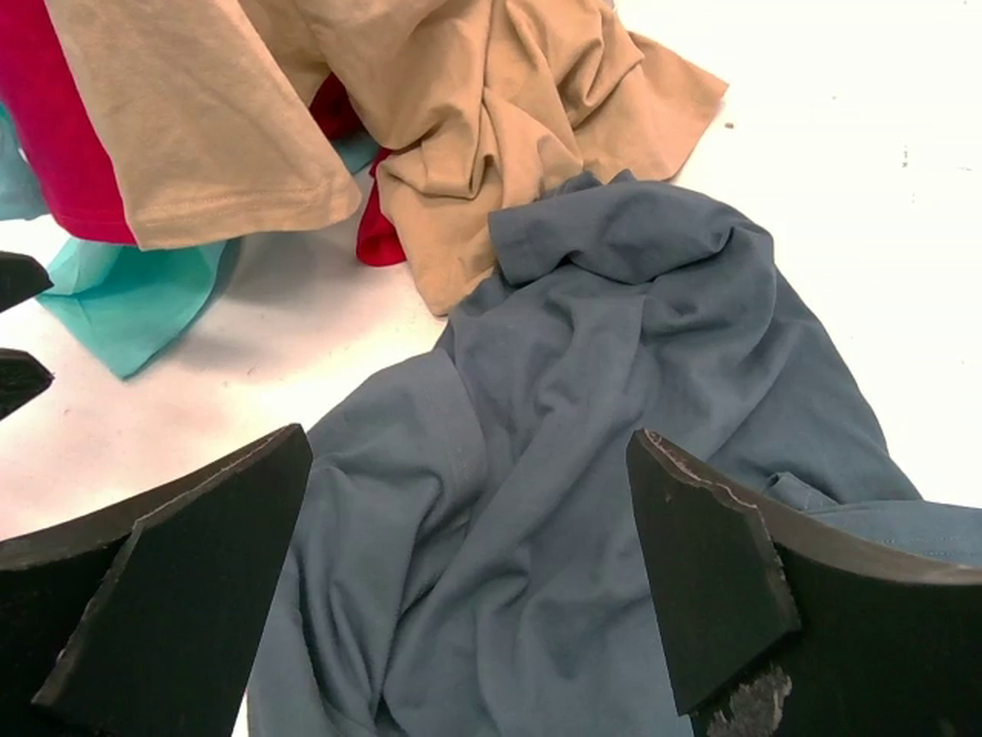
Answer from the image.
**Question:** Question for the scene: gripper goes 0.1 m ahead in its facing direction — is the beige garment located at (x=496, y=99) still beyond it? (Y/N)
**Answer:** Y

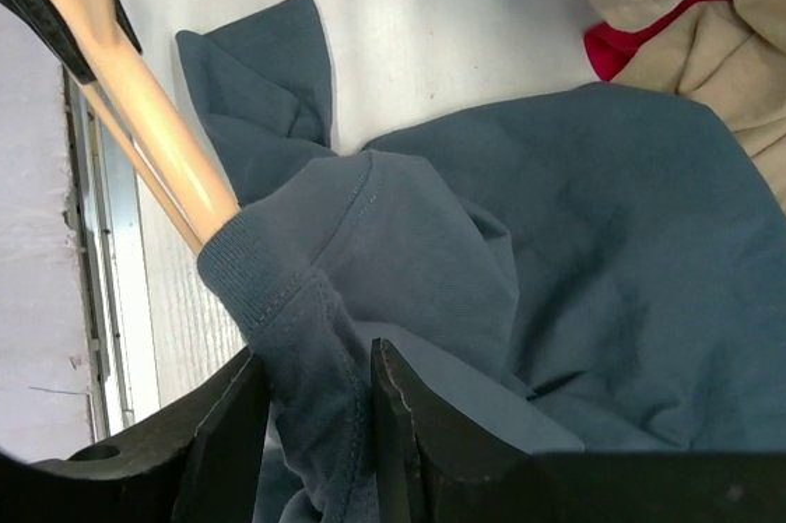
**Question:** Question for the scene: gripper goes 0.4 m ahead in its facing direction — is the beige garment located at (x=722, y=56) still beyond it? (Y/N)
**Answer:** N

